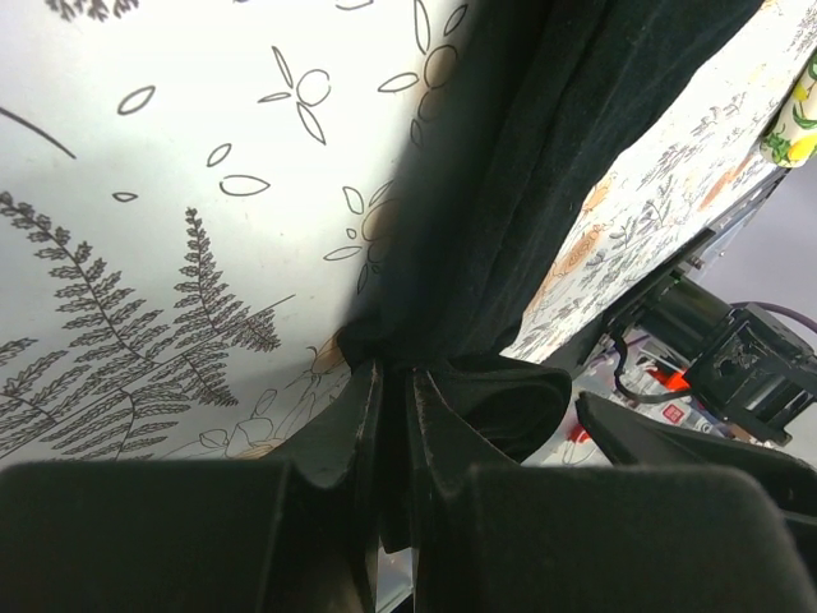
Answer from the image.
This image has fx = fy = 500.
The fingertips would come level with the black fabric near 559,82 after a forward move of 3 cm.
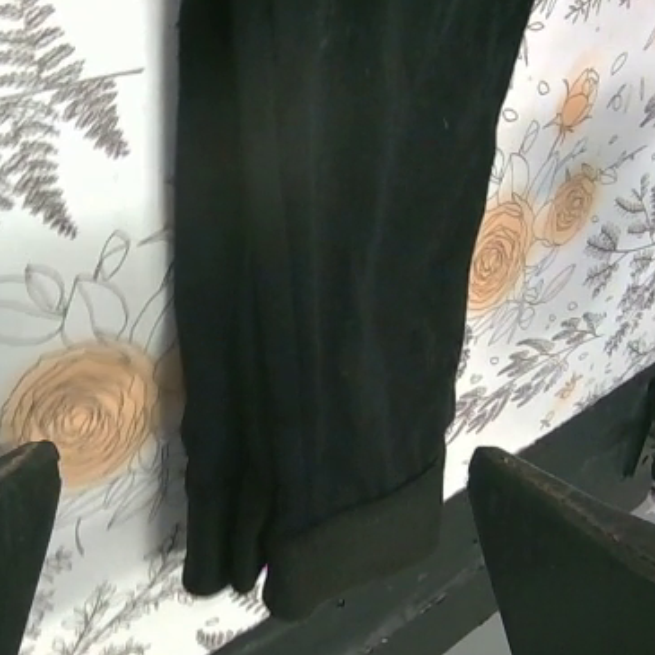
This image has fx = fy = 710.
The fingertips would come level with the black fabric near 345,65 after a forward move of 6 cm.
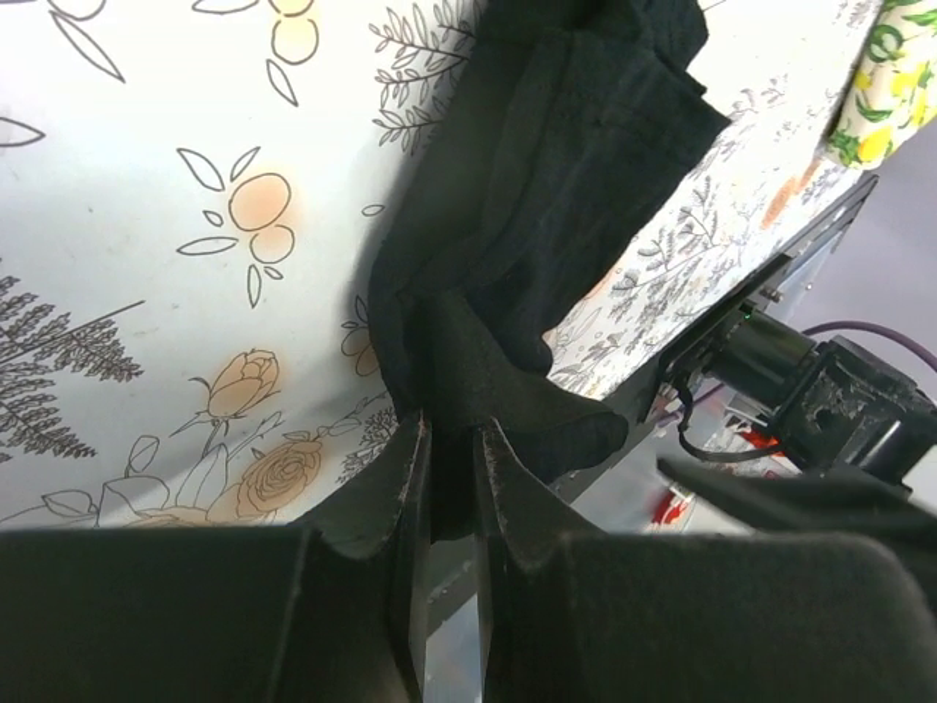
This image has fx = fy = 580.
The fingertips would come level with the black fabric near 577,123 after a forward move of 4 cm.
